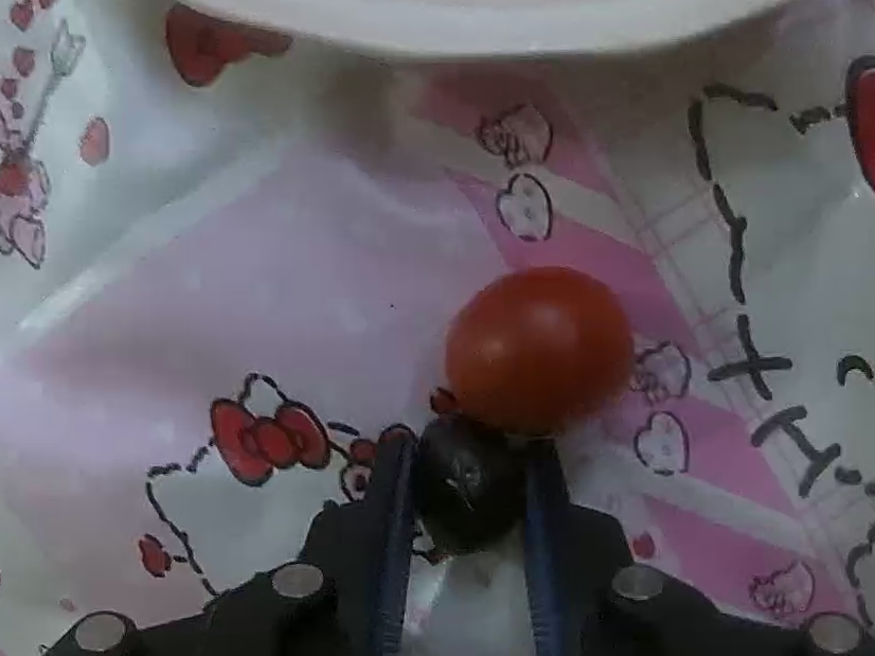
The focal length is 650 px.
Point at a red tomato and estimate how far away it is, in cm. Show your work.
Pixel: (538, 351)
Edge pixels: (452, 389), (622, 309)
Size in pixels = √((622 − 452)² + (389 − 309)²) = 188 px
Real size ≈ 3.2 cm
Depth = focal length × real size ÷ size in pixels = 650 × 3.2 ÷ 188 = 11.1 cm
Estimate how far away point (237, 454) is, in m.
0.122
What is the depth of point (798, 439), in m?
0.120
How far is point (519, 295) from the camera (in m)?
0.106
